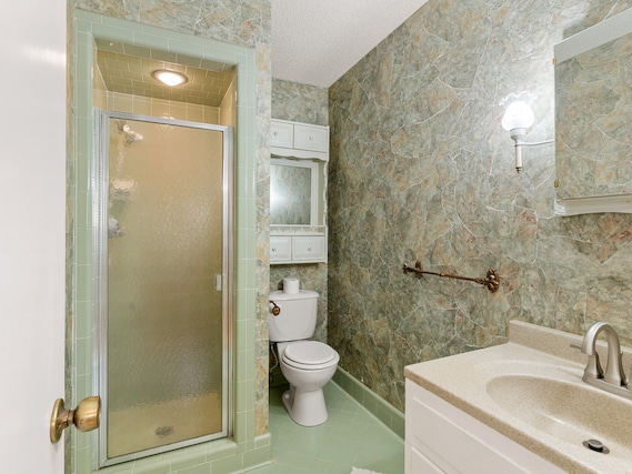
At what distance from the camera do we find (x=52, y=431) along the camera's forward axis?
0.50 metres

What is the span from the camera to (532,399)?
3.72 ft

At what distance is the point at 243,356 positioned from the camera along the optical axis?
189 cm

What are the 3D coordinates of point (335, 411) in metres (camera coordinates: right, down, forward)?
(0.15, 1.26, 2.43)

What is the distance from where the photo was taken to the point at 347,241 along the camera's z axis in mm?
2768

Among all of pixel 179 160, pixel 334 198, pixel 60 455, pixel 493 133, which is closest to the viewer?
pixel 60 455

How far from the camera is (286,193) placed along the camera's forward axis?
2.93m

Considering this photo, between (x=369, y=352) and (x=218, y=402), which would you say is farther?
(x=369, y=352)

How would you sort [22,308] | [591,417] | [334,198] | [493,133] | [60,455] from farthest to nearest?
[334,198] → [493,133] → [591,417] → [60,455] → [22,308]

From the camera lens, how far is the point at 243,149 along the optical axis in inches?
74.4

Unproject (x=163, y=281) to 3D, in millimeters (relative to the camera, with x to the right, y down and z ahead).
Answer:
(-823, 241, 1853)

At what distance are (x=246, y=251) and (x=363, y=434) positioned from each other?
1.40 meters

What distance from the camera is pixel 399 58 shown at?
7.08ft

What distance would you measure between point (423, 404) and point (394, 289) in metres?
1.13

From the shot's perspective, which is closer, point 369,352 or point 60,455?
point 60,455

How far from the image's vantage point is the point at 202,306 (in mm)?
1923

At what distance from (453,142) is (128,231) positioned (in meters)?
1.77

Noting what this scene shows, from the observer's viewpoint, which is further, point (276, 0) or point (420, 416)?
point (276, 0)

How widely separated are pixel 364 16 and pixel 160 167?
1.51 m

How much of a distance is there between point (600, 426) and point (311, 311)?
6.25 ft

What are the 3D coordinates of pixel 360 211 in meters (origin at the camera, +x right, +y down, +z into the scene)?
(0.34, -0.20, 2.59)

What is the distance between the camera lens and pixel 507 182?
4.86 feet

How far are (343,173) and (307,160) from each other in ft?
1.21
